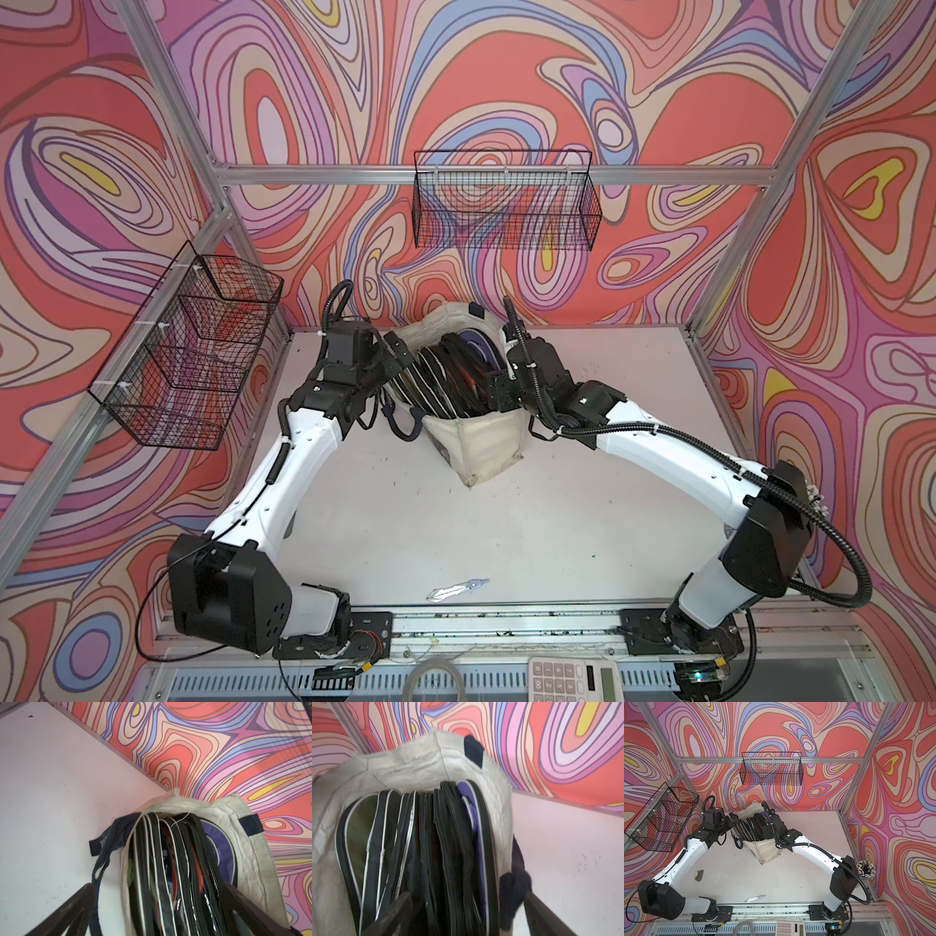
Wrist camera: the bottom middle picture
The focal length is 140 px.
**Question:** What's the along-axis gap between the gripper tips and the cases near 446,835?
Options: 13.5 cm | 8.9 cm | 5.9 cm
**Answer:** 13.5 cm

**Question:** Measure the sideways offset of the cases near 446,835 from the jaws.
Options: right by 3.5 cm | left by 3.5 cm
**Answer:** left by 3.5 cm

